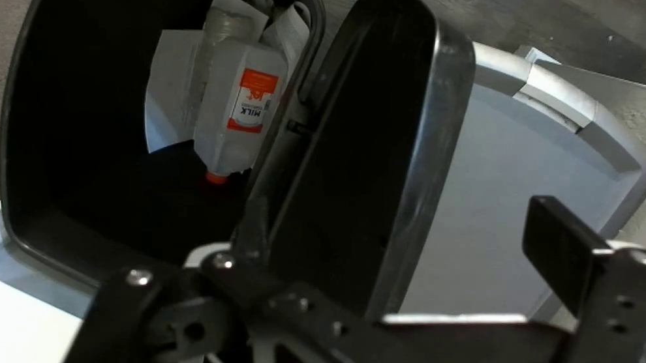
From the viewpoint of this photo, the bin at pixel [79, 130] is 60.8 cm away.
The vector from the bin at pixel [79, 130] to the lid at pixel [361, 143] has a length of 41.6 cm.
With the lid at pixel [361, 143] set to zero depth, the surface at [502, 160] sits at 7.6 cm.
The surface at [55, 343] has a depth from the camera of 51.5 cm.
Looking at the surface at [400, 357] and the surface at [279, 172], the one further back is the surface at [279, 172].
Looking at the surface at [85, 25] and the surface at [253, 253], the camera sits closer to the surface at [253, 253].
The depth of the surface at [494, 270] is 49.2 cm.
distance from the surface at [253, 253] to the surface at [502, 160] is roughly 37.7 cm
